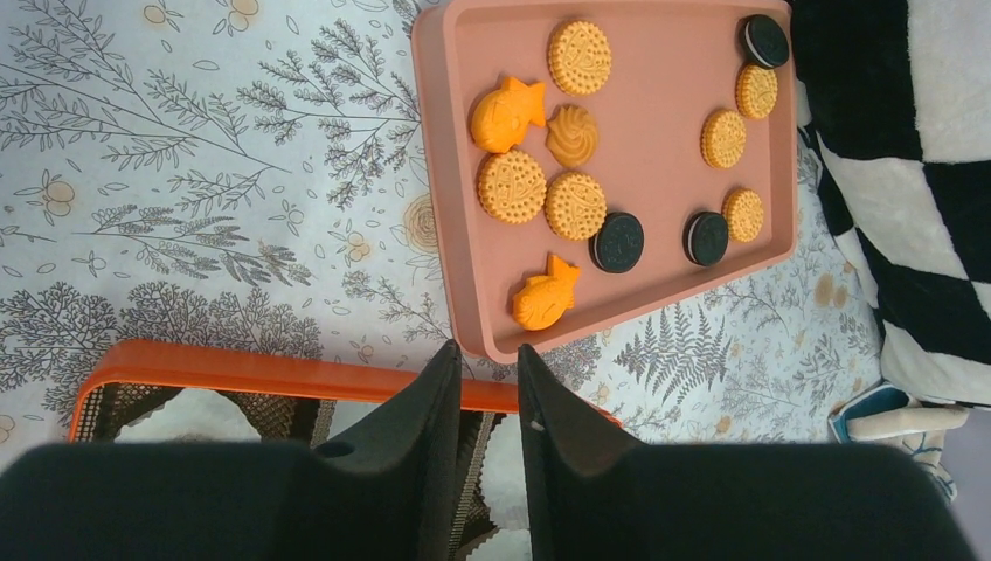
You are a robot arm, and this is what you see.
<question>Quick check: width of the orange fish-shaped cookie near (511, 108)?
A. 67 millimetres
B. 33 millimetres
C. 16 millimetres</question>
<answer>B.</answer>
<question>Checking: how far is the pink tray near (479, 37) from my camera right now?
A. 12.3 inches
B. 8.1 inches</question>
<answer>A.</answer>
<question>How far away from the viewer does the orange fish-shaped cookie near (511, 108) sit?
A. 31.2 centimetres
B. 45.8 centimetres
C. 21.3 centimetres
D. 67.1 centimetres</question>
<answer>A.</answer>
